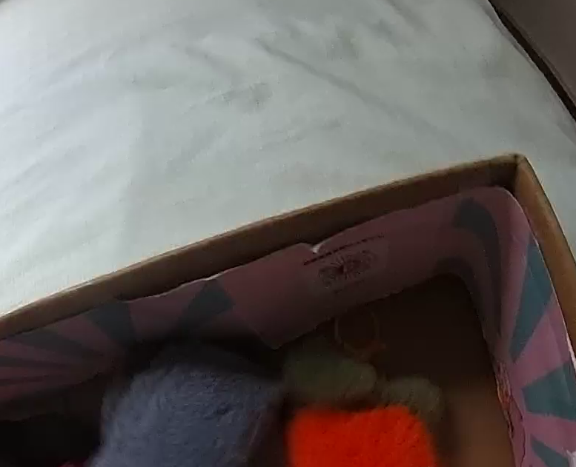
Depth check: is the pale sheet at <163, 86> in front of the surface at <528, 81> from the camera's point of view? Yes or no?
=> no
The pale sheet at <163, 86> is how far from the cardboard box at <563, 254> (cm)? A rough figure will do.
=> I get 25cm.
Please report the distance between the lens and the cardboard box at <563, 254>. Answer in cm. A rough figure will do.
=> 11cm, roughly.
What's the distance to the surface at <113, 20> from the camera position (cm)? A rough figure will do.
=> Roughly 31cm.
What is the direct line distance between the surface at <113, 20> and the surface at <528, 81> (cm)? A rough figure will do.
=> My estimate is 29cm.
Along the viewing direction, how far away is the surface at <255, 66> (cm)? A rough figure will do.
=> Its depth is about 27cm.
